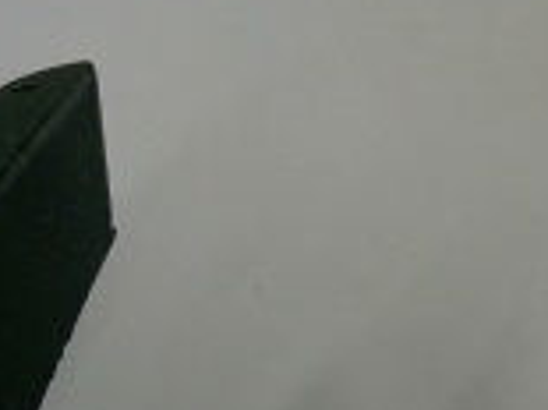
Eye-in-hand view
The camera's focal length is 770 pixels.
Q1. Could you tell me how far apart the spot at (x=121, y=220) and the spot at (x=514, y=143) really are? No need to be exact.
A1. ~0.10 m

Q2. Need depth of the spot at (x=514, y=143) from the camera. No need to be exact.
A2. ~0.19 m

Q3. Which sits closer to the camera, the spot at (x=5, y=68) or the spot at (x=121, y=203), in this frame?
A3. the spot at (x=121, y=203)

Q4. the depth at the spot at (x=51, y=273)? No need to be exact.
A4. ~0.09 m

